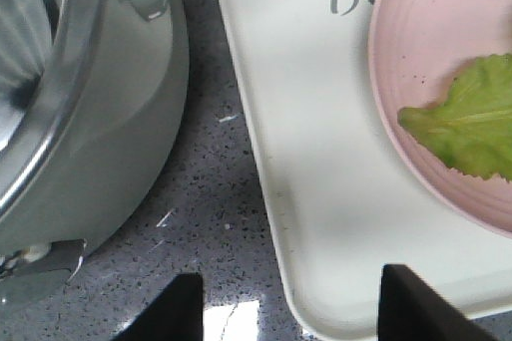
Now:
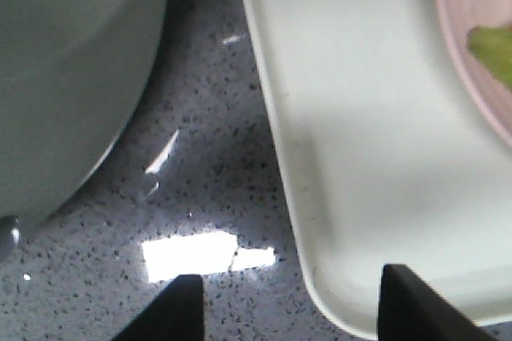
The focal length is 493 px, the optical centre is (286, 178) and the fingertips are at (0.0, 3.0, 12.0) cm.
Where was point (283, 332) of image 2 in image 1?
out of view
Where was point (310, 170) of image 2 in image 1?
[290, 214]
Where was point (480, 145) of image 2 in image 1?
[409, 191]
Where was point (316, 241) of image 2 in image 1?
[294, 269]
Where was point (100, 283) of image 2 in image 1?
[125, 309]
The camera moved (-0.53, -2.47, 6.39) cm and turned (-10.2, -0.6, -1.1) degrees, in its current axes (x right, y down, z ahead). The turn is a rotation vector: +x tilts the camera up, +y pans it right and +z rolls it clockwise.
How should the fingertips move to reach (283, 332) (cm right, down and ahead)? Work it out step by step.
Same point in image 1: out of view, so can't triangulate
Depth ≈ 20.9 cm
Right of the camera = (x - centre x) · depth / focal length = (283 - 286) · 20.9 / 493 = -0.1 cm
Down from the camera = (y - centre y) · depth / focal length = (332 - 178) · 20.9 / 493 = 6.5 cm
Offset = (right, down, depth) - fingertips = (-0.1, 6.5, 20.9) - (0.0, 3.0, 12.0) = (-0.1, 3.5, 8.9) cm
Is that point where the fingertips would close? no
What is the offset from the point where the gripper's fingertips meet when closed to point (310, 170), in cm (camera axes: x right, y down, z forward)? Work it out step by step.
Same point in image 1: (290, 214)
Lens distortion: small
Corrected for the turn = (290, 214) rotated by (10.2, 0.6, 1.1) degrees = (295, 126)
Disparity in y = 126 - 170 = -44 px
Pixels from centre = 126 - 178 = -52 px
Depth = (focal length · move down - pixels from centre · move ahead) / disparity = (493 · (-2.47) - (-52) · 6.39) / (-44) = (-1217.71 - (-332.28)) / (-44) = -885.43 / (-44) = 20.1 cm
Right of the camera = (x - centre x) · depth / focal length = (310 - 286) · 20.1 / 493 = 1.0 cm
Down from the camera = (y - centre y) · depth / focal length = (170 - 178) · 20.1 / 493 = -0.3 cm
Offset = (right, down, depth) - fingertips = (1.0, -0.3, 20.1) - (0.0, 3.0, 12.0) = (1.0, -3.3, 8.1) cm
Is that point where the fingertips would close? no
